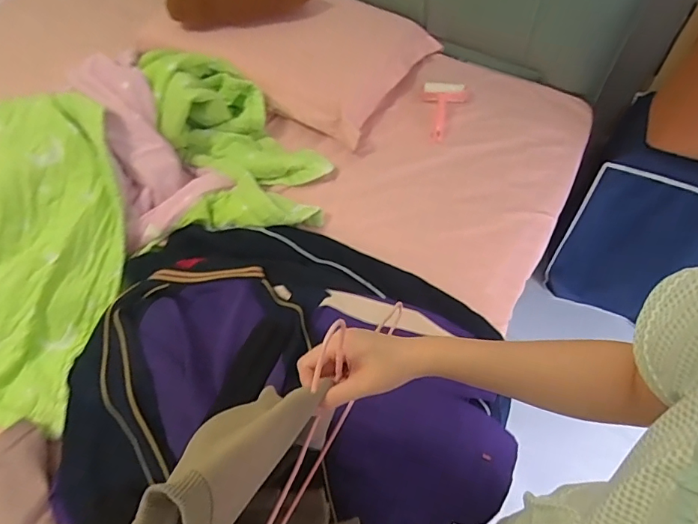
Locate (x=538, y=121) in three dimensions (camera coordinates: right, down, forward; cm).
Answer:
(47.0, -34.3, 115.6)

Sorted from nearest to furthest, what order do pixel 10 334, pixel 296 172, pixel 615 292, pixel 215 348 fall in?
pixel 215 348, pixel 10 334, pixel 296 172, pixel 615 292

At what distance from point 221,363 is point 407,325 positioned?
1.052ft

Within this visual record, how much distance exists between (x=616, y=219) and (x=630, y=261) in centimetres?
16.4

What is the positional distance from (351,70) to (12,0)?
48.61 inches

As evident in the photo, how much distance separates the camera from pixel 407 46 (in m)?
1.280

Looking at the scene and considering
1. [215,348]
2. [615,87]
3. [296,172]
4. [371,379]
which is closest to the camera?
[371,379]

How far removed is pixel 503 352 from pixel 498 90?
988mm

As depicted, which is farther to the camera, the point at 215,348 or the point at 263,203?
the point at 263,203

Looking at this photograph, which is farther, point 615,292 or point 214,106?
point 615,292

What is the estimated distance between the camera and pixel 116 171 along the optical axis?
0.990 meters

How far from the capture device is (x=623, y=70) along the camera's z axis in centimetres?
117.6

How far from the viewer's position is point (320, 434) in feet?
1.654

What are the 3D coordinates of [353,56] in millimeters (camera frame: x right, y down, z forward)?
(14, -536, 1269)

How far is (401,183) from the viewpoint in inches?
42.84

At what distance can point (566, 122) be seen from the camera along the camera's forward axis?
1.139 meters

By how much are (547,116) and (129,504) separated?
117.4cm

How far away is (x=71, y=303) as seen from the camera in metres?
0.910

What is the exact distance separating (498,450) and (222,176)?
2.585ft

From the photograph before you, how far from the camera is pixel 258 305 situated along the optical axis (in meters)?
0.824

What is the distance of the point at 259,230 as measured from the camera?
37.75 inches

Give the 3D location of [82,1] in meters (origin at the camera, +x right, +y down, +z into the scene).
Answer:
(-0.839, -0.817, 1.582)

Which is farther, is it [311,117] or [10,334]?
[311,117]
